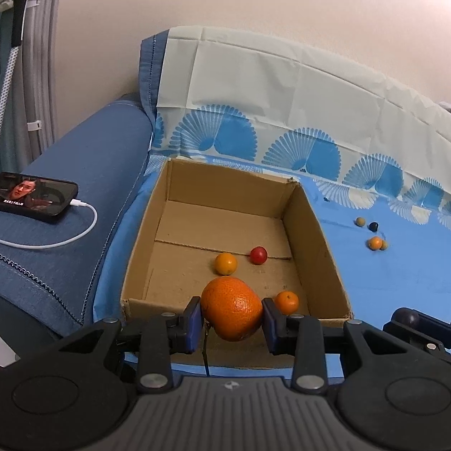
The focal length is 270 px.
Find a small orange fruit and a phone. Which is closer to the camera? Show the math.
Small orange fruit: at (231, 305), depth ≈ 13.1 cm
Phone: at (37, 197), depth ≈ 28.1 cm
Depths: 13.1 < 28.1
Answer: small orange fruit
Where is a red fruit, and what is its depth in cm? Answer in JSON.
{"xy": [259, 255], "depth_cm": 47.5}
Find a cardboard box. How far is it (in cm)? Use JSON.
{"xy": [204, 210], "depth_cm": 56.6}
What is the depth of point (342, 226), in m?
0.681
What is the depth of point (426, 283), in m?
0.572
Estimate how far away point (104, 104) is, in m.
0.838
